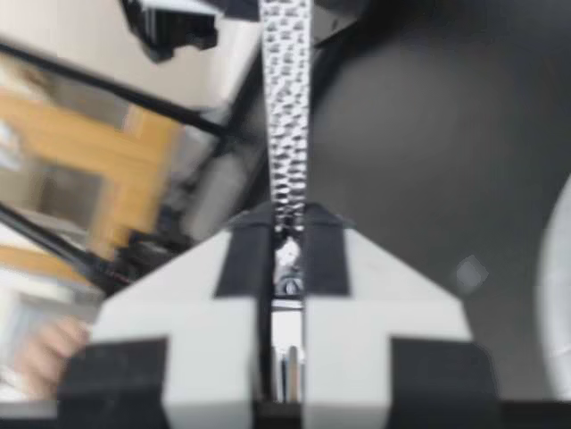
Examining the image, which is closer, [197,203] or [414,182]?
[414,182]

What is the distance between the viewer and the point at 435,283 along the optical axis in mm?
403

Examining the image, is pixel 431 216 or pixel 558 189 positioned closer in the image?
pixel 558 189

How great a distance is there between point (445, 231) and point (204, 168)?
556 mm

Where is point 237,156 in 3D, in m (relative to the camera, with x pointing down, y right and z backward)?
(-0.095, -0.065, -0.823)

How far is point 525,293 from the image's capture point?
1.092ft

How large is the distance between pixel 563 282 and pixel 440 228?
0.122m

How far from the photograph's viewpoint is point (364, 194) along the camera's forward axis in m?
0.512

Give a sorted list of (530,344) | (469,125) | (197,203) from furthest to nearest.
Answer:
(197,203) > (469,125) > (530,344)

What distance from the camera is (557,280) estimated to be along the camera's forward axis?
0.303 meters

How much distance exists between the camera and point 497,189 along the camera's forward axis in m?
0.372

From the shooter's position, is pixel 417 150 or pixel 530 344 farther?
pixel 417 150

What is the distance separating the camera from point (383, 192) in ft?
1.594

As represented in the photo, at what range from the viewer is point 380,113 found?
522mm

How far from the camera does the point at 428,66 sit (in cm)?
47.6

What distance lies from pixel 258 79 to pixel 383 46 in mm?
313

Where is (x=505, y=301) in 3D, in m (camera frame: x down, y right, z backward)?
(0.048, 0.135, -0.344)

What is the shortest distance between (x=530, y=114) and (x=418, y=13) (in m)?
0.192

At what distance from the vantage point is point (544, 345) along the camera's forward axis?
1.028 feet

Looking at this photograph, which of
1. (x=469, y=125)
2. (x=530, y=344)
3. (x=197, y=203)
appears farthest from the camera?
(x=197, y=203)

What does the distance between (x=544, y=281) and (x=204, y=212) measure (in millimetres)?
644

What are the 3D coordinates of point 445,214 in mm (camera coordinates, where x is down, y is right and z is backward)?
(-6, 117, -411)

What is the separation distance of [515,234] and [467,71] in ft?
0.477
